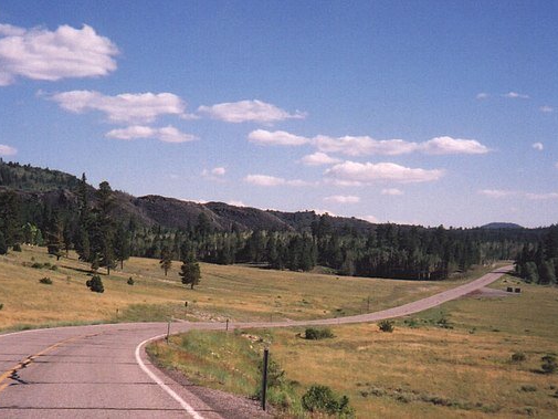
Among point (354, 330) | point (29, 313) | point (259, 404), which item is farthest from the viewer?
point (354, 330)

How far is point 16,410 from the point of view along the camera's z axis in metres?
9.09

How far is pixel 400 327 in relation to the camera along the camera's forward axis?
6790 cm

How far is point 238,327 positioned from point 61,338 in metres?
27.4

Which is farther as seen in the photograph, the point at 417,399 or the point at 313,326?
the point at 313,326

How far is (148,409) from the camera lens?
31.9ft

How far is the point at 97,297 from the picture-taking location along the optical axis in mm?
58254

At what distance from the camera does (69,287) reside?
63536 mm

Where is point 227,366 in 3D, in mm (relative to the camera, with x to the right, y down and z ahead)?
(-2389, 7193, 23844)

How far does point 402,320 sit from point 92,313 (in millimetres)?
46937

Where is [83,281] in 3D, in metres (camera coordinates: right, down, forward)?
(-28.50, 10.48, 74.74)

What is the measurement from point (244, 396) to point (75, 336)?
16709 millimetres

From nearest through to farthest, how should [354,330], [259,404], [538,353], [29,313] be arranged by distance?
[259,404]
[29,313]
[538,353]
[354,330]

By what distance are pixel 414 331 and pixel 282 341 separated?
78.2 feet

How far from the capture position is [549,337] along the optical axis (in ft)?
216

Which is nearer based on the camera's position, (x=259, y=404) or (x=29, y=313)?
(x=259, y=404)

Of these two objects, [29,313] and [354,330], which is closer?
[29,313]

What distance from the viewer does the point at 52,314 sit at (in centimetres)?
4453

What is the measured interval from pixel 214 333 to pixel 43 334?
53.0ft

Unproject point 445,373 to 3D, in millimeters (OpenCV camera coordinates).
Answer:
(12071, 11872, 38589)

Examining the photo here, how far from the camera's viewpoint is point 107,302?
55.9 m

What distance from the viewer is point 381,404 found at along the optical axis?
2804 cm

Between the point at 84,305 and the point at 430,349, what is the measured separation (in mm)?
33973
